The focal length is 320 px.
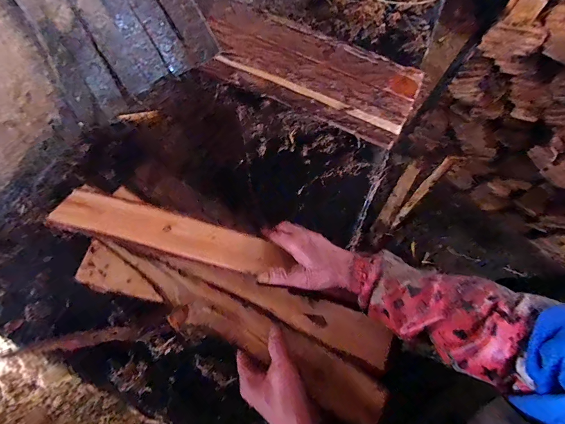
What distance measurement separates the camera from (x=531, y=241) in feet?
4.19

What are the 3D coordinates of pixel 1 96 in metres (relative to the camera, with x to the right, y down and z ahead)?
(-0.377, -0.154, 0.425)

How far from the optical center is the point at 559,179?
1097mm

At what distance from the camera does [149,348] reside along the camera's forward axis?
1.491 feet

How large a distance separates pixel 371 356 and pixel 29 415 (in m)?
1.30

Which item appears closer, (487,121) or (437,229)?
(487,121)

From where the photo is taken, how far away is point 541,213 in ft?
3.97

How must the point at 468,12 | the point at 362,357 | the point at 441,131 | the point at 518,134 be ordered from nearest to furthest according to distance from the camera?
the point at 362,357, the point at 518,134, the point at 441,131, the point at 468,12

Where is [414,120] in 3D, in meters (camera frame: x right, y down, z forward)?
(0.530, -0.370, 1.279)

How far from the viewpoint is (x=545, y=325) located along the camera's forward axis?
31.5 centimetres

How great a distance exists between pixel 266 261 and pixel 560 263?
1.35 metres

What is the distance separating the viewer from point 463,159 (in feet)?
4.17

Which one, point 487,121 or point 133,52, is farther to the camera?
point 487,121

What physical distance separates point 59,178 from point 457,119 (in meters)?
1.24

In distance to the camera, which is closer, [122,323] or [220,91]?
[122,323]

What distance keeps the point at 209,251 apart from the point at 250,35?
0.39 metres

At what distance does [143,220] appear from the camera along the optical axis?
447 mm

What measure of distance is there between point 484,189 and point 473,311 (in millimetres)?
1147

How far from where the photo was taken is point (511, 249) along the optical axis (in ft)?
4.41

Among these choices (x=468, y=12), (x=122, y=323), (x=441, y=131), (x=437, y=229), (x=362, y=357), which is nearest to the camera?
(x=362, y=357)

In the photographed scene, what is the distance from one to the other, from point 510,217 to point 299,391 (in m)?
1.30

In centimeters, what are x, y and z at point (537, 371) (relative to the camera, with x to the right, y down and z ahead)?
(24.7, 15.4, 30.7)

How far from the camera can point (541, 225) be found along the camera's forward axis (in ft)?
4.03
